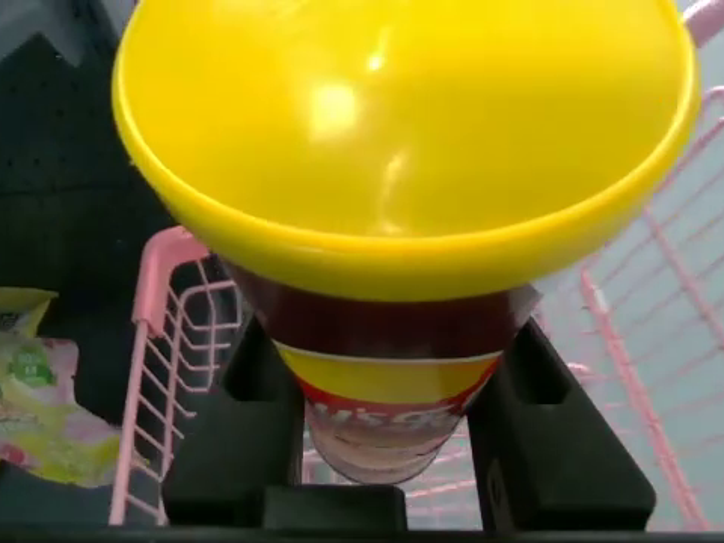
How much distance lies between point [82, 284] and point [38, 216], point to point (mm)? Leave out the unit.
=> 113
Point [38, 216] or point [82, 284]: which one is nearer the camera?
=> point [38, 216]
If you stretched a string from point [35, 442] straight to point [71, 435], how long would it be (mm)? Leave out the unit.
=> 47
